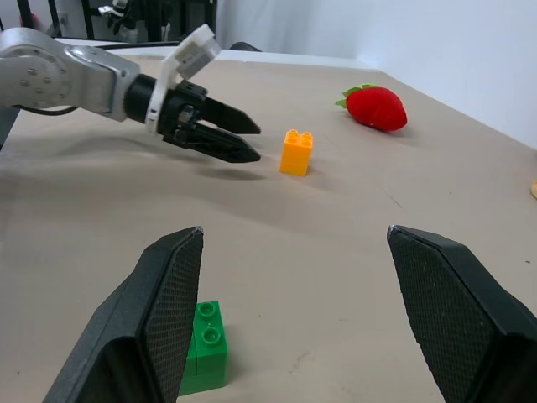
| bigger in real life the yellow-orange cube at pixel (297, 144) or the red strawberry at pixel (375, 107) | red strawberry |
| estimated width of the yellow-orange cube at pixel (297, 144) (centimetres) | 2.9 |
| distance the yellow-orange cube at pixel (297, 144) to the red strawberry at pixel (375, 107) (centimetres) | 20.5 |
